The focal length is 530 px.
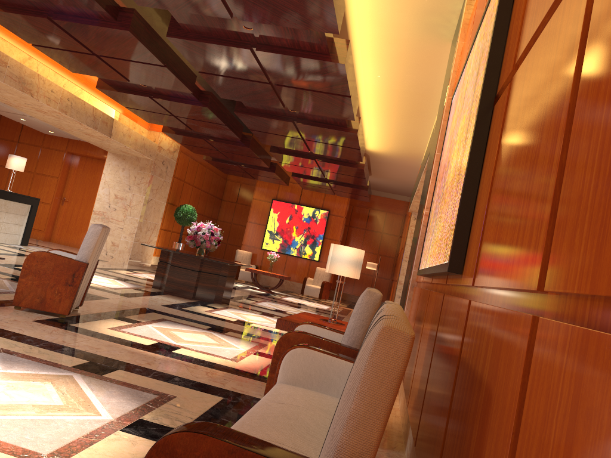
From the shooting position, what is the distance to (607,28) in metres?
0.95

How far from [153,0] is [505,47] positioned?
13.7 ft

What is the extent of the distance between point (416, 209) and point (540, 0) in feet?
34.2

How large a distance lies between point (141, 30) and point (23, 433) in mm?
5360

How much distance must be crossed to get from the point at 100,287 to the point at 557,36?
7803 millimetres

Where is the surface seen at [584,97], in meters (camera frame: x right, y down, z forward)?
(0.53, -0.21, 1.01)

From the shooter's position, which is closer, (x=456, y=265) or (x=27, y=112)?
(x=456, y=265)

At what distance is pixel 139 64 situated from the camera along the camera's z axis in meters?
7.58

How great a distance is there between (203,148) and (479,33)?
11.1 metres

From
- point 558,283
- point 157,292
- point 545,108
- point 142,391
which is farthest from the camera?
point 157,292

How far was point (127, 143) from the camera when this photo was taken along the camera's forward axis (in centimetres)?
1215

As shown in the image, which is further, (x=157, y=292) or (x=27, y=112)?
(x=27, y=112)

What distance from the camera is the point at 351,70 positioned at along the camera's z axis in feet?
21.5

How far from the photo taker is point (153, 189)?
1383 centimetres

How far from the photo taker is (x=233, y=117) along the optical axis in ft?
34.7

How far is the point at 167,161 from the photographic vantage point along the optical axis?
47.1 ft

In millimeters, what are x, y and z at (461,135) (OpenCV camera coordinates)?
(825, -382, 2795)

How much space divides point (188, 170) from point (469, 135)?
15.0 metres

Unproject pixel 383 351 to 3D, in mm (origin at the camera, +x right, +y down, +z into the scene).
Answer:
(198, 363, 1335)

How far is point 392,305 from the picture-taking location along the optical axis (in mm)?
2366

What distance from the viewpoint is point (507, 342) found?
1210 millimetres

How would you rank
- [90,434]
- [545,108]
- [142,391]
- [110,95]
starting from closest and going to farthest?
[545,108] < [90,434] < [142,391] < [110,95]

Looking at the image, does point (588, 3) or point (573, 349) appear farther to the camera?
point (588, 3)
